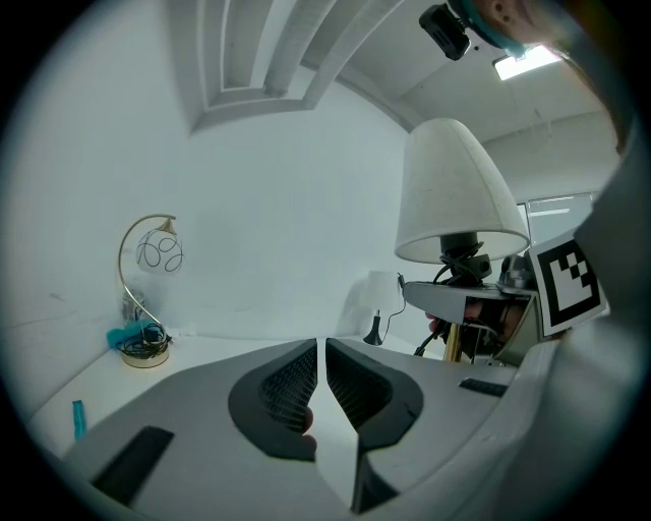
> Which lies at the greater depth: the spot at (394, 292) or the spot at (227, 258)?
The spot at (394, 292)
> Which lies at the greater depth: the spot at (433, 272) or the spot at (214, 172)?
The spot at (433, 272)
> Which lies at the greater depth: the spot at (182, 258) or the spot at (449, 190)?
The spot at (182, 258)
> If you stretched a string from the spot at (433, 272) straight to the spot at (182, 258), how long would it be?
About 1688 mm
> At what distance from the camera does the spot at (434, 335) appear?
About 160 mm
